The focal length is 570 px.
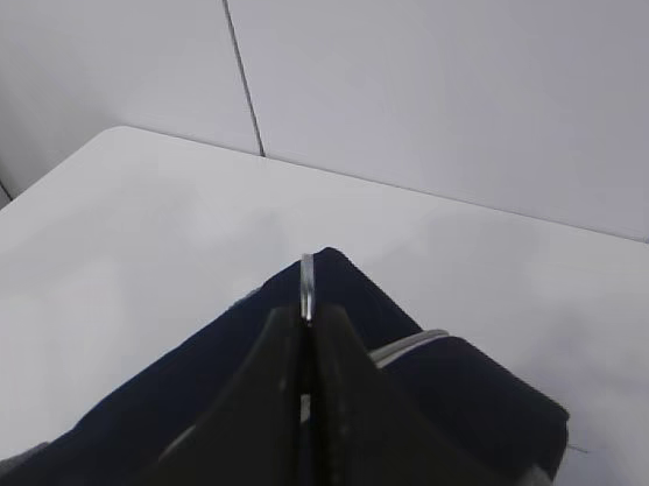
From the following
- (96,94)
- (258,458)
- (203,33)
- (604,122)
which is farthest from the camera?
(96,94)

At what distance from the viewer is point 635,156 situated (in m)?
0.44

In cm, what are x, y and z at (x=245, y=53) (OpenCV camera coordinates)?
(-7.7, -18.4, 54.7)

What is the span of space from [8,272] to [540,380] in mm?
499

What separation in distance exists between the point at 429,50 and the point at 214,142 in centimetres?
30.5

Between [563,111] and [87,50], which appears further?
[87,50]

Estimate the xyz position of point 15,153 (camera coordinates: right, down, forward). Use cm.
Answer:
(-51.7, -15.1, 94.8)

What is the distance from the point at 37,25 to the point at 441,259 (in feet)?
1.81

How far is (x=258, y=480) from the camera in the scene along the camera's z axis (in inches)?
2.50

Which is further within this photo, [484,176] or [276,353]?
[484,176]

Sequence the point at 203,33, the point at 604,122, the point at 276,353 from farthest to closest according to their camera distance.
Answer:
the point at 203,33 > the point at 604,122 > the point at 276,353

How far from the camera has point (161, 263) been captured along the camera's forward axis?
0.55m

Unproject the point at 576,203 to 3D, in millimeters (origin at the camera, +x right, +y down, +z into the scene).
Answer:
(214, -34, 493)

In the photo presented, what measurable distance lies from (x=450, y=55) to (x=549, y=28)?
7.5cm

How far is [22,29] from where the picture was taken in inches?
27.38

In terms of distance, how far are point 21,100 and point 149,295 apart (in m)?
0.48

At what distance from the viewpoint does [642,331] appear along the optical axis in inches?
16.93

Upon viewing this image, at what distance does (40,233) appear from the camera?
607mm

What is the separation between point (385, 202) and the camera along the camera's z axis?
56.3 centimetres

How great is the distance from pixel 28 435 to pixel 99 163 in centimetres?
34.6

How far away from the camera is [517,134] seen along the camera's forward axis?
47.2 cm

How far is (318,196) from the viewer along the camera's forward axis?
1.912 feet

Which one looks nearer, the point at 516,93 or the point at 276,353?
the point at 276,353
